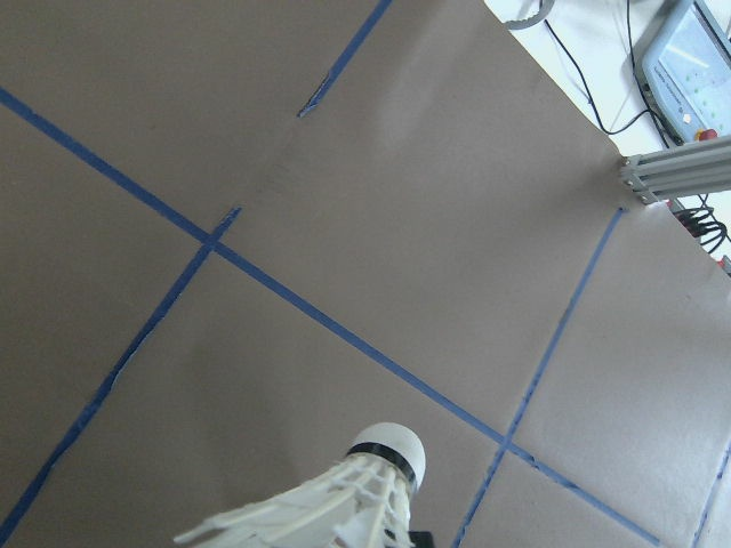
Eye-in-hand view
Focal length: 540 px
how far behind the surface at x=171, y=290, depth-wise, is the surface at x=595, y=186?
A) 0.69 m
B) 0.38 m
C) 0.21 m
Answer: C
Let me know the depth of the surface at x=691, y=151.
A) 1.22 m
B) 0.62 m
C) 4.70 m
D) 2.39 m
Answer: B
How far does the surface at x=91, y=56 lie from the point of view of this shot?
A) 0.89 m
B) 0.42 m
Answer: B
